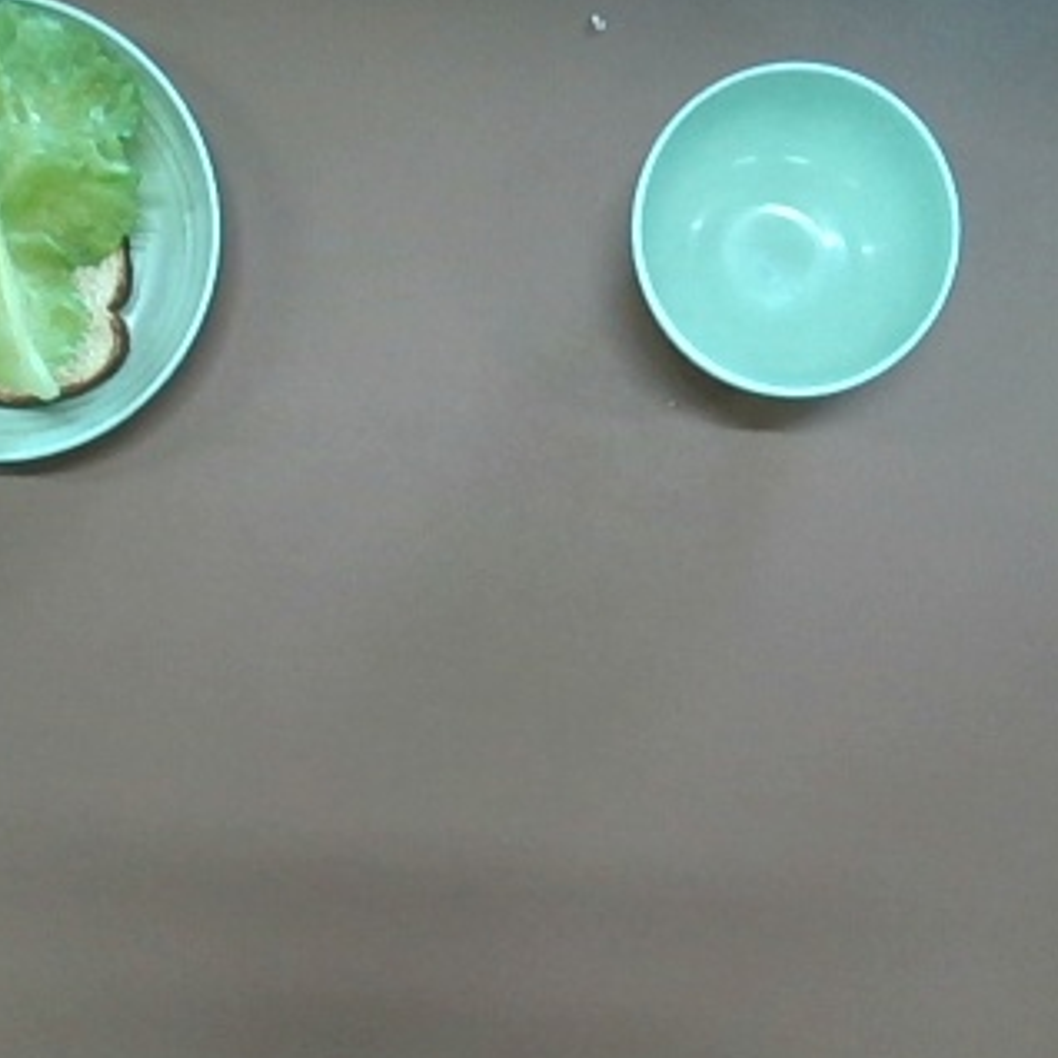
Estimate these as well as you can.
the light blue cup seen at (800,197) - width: 13.4 cm.
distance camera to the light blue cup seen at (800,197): 55.6 cm.
